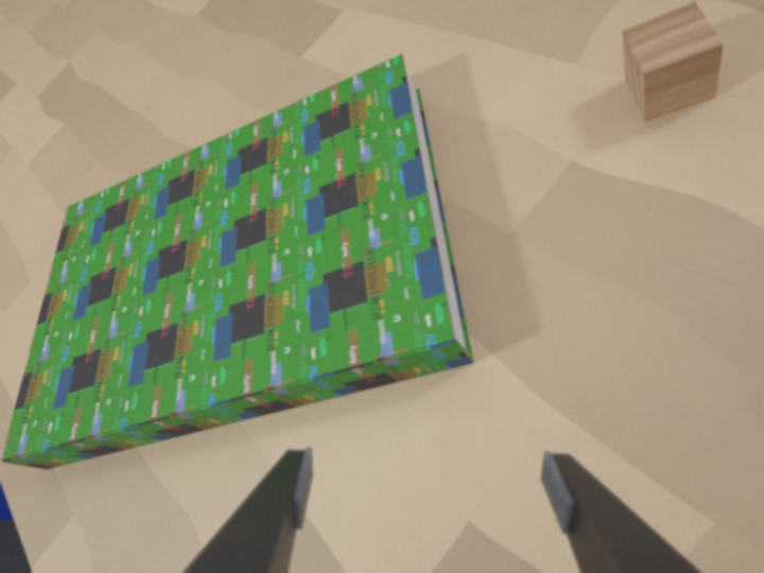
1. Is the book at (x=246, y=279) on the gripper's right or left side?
left
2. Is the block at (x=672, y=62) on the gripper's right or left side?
right
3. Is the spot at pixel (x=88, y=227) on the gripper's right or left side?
left
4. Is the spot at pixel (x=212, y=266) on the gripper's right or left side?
left
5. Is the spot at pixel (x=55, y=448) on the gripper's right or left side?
left
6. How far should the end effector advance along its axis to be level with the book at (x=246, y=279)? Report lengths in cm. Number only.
13.9
